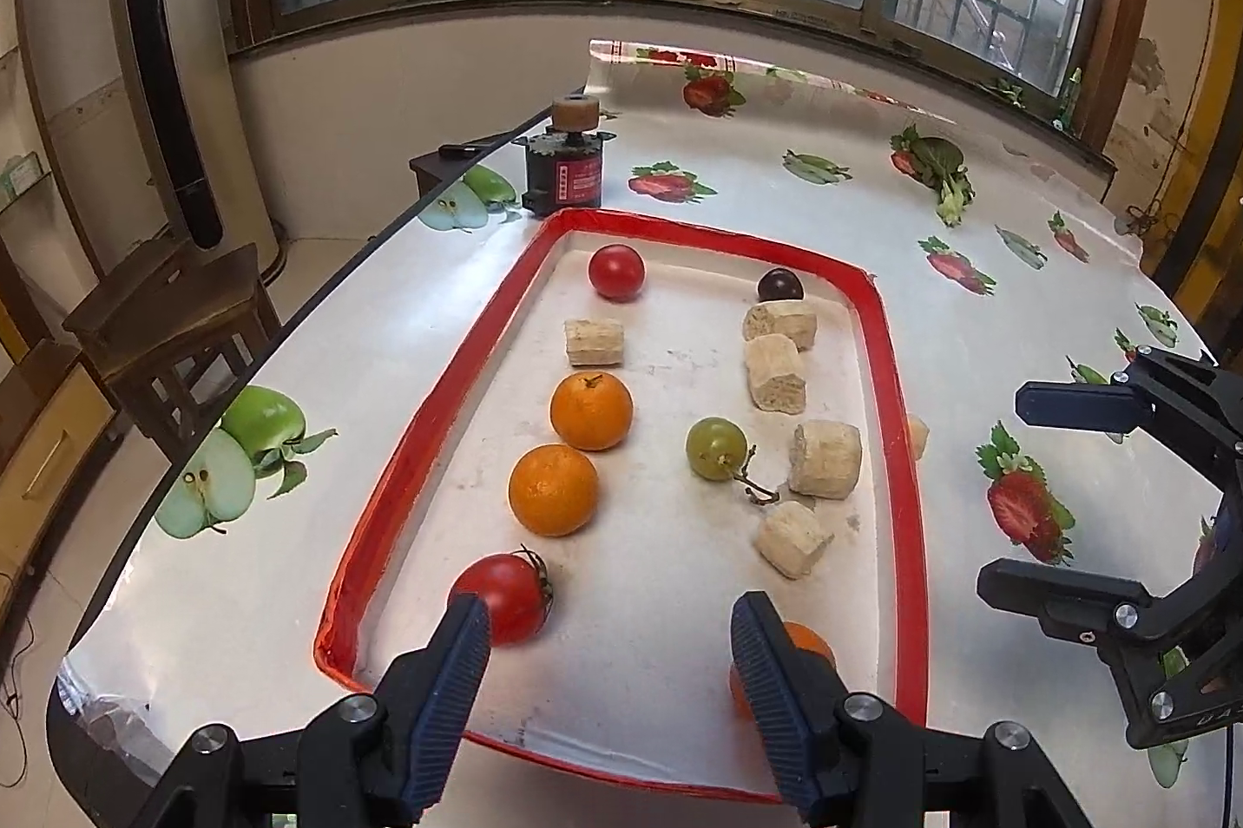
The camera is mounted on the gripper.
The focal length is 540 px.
With only rightward moves allowed in the camera's view, which of the green grape at (715, 447) or the tomato at (513, 588) should be moved to close the gap between them?
The tomato
To get the green grape at (715, 447) sliding toward the tomato at (513, 588), which side of it do I hit, right or left, camera view?
Right
